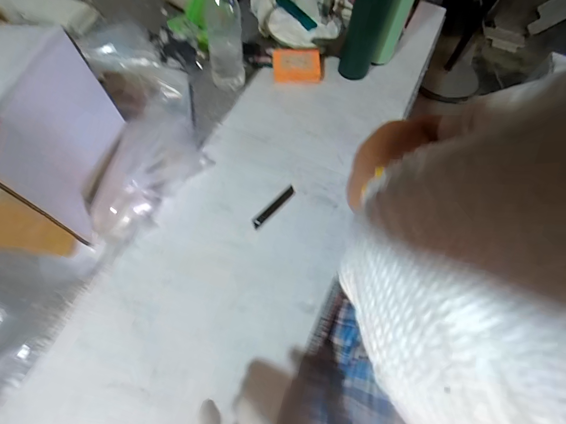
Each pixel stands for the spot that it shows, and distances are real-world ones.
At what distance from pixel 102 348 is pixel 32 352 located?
0.100 metres

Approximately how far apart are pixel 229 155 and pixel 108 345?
0.341 m

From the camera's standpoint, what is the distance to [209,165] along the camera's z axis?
545 mm

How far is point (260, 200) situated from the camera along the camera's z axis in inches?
20.68

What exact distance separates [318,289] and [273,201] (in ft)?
0.531

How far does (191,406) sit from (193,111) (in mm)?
508

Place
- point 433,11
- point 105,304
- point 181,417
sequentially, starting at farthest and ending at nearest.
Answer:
point 433,11 > point 105,304 > point 181,417

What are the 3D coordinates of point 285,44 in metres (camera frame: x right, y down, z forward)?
(0.005, -0.347, 0.645)

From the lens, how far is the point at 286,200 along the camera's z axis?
529mm

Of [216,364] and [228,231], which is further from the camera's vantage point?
[228,231]

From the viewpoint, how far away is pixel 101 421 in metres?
0.374

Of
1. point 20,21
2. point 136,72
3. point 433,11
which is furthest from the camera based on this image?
point 433,11

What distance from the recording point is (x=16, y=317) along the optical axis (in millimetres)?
432

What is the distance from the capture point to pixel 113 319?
0.425 meters

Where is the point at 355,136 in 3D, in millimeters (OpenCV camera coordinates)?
(140, -145, 599)

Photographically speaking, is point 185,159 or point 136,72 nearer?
point 185,159

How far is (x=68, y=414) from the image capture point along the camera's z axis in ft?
1.233

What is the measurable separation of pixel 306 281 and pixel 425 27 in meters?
0.684

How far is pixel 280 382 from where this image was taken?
0.395 metres

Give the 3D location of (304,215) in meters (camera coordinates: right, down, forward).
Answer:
(0.036, 0.006, 0.516)

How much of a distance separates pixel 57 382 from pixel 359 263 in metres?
0.432

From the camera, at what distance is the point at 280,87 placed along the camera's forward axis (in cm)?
63.4

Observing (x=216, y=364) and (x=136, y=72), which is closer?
(x=216, y=364)
